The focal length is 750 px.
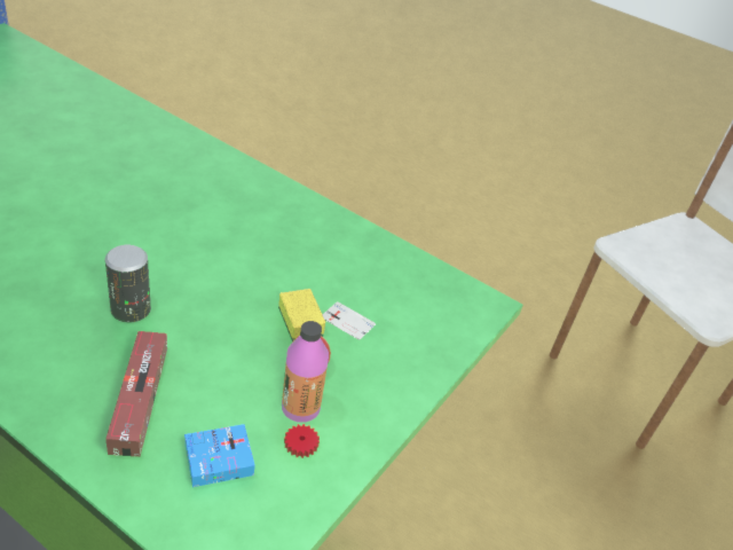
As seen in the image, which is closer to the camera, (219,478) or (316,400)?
(219,478)

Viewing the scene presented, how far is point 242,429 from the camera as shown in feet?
3.595

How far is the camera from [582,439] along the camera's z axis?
214.8 cm

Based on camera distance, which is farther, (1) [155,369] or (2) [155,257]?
(2) [155,257]

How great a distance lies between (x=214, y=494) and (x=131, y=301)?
364 mm

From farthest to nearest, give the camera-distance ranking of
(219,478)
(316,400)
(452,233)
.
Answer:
1. (452,233)
2. (316,400)
3. (219,478)

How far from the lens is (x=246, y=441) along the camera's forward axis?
3.544ft

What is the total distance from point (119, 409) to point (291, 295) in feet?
1.188

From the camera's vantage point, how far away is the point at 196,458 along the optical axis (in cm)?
104.7

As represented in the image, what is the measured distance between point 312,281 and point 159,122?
635 mm

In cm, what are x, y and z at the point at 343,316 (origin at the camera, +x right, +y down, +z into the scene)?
(-4.2, 7.5, 134.1)

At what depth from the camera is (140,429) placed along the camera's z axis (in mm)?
1057

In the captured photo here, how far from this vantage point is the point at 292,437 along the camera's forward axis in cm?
111.3

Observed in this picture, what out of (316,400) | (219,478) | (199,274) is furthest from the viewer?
(199,274)

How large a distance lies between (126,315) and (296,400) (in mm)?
339

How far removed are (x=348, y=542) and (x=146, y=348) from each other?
87.8cm

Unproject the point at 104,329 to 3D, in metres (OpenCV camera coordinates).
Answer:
(-0.434, 0.090, 1.239)

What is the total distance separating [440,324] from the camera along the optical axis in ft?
4.471

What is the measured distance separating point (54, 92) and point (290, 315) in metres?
0.945

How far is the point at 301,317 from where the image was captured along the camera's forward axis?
1.273 metres

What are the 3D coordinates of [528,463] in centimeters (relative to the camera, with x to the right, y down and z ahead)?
(44.6, 51.9, 205.6)

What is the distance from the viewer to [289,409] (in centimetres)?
114.1

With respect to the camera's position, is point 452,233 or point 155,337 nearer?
point 155,337
